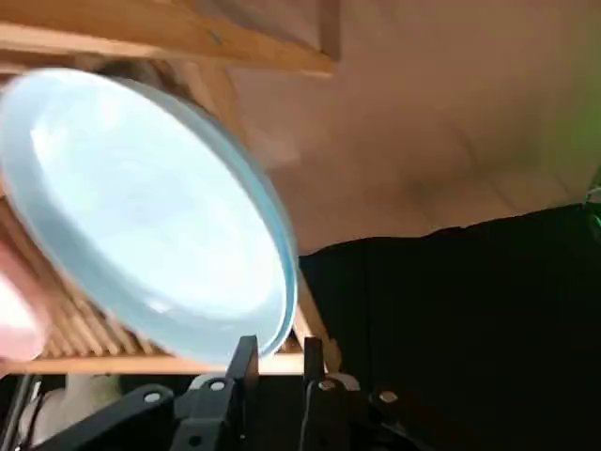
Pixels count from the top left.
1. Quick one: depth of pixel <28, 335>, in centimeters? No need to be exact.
32 centimeters
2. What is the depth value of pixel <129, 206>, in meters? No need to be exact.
0.22 meters
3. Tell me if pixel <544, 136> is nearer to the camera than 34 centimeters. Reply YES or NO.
NO
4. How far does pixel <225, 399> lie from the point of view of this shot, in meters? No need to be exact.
0.10 meters
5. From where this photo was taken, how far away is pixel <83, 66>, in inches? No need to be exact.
7 inches
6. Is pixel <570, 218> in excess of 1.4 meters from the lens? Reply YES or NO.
NO
